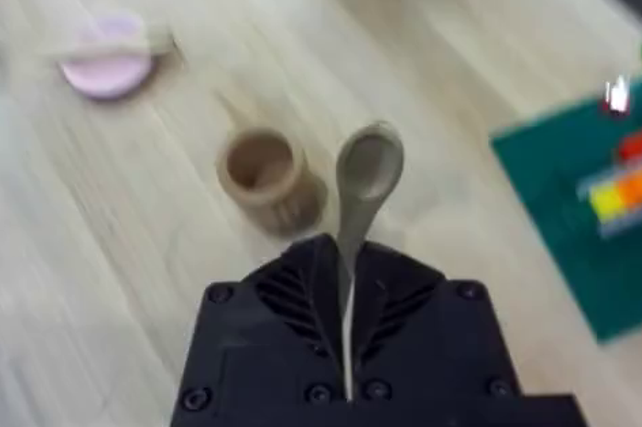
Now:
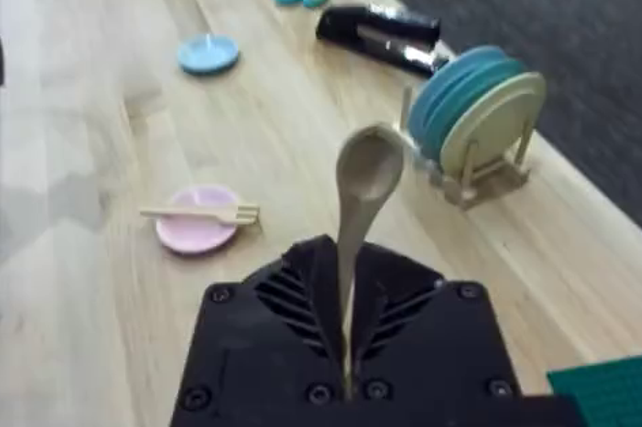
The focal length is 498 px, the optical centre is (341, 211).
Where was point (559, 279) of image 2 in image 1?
[496, 44]
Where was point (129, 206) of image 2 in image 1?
[26, 55]
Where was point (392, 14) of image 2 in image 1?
out of view
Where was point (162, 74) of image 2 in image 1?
out of view
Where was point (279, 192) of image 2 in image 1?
[189, 7]
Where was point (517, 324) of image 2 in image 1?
[458, 98]
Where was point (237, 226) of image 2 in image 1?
[154, 57]
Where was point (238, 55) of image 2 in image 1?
out of view
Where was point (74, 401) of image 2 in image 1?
[45, 261]
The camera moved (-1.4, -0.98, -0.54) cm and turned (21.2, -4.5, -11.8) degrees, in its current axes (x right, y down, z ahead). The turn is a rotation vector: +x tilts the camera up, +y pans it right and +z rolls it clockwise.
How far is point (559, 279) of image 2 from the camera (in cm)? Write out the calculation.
Match in image 1: (496, 44)
Lens distortion: small
Corrected for the turn = (496, 44) rotated by (-21.2, 4.5, 11.8) degrees = (545, 269)
Shift in x = 545 - 559 = -14 px
Pixels from centre = 545 - 341 = 204 px
Depth = (focal length · move right - pixels from centre · move ahead) / shift = (498 · (-1.4) - 204 · (-0.54)) / (-14) = (-697.2 - (-110.16)) / (-14) = -587.04 / (-14) = 41.9 cm
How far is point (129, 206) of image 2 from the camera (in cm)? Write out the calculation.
Match in image 1: (26, 55)
Lens distortion: small
Corrected for the turn = (26, 55) rotated by (-21.2, 4.5, 11.8) degrees = (112, 195)
Shift in x = 112 - 129 = -17 px
Pixels from centre = 112 - 341 = -229 px
Depth = (focal length · move right - pixels from centre · move ahead) / shift = (498 · (-1.4) - (-229) · (-0.54)) / (-17) = (-697.2 - 123.66) / (-17) = -820.86 / (-17) = 48.3 cm
